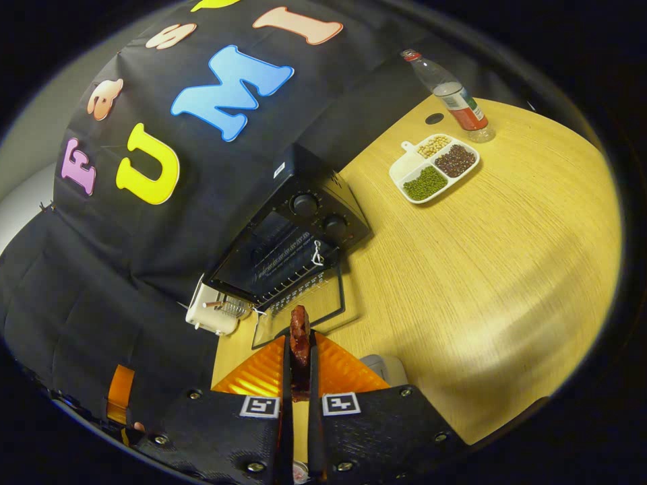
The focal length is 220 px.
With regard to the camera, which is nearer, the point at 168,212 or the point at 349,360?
the point at 349,360

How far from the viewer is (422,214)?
1.008 ft

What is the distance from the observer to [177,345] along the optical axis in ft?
3.12

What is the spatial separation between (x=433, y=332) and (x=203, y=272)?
96.2cm

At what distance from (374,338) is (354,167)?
486 millimetres

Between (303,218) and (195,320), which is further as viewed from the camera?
(195,320)

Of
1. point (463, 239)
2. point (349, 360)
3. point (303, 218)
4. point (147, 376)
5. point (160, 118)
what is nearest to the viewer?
point (349, 360)

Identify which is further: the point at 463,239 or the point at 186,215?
the point at 186,215

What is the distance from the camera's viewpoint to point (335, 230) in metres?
0.34

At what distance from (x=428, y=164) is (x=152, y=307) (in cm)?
134.1

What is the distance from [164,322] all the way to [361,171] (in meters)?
1.27

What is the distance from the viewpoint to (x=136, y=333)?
32.58 inches

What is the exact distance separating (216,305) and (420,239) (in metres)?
0.57

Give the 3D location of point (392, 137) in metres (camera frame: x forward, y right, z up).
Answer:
(0.482, 0.188, 0.308)

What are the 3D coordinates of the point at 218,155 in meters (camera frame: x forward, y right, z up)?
(0.565, -0.318, 0.313)

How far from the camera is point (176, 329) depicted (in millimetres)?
929

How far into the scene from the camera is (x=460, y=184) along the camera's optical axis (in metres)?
0.27

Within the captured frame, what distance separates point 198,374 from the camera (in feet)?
2.91

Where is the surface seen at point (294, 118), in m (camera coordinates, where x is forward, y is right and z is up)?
(0.507, -0.069, 0.394)

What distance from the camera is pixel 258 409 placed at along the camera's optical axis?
0.05 meters

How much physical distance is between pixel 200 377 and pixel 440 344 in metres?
1.32

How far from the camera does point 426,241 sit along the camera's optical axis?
278mm

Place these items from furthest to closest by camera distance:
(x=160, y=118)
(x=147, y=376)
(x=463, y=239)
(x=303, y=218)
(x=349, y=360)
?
1. (x=147, y=376)
2. (x=160, y=118)
3. (x=303, y=218)
4. (x=463, y=239)
5. (x=349, y=360)
